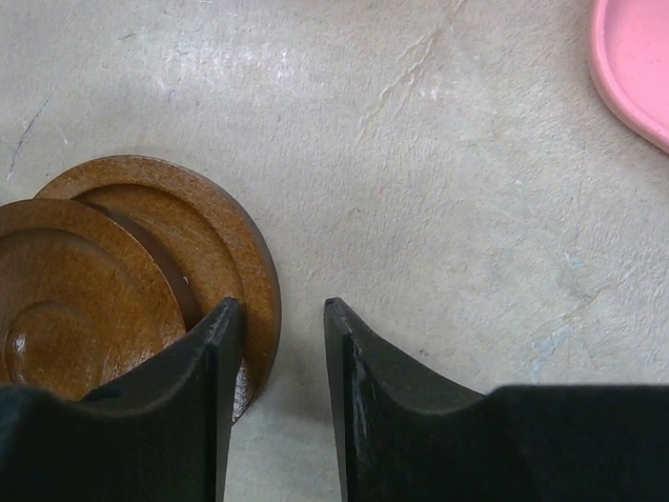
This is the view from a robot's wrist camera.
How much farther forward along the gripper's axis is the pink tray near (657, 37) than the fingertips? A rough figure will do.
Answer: The pink tray near (657, 37): 5 cm.
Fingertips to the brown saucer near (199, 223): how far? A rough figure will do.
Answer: The brown saucer near (199, 223) is 4 cm away.
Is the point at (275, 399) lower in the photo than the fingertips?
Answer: Yes.
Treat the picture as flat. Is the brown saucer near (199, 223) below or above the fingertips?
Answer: The brown saucer near (199, 223) appears above the fingertips in the picture.
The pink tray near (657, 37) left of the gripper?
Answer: no
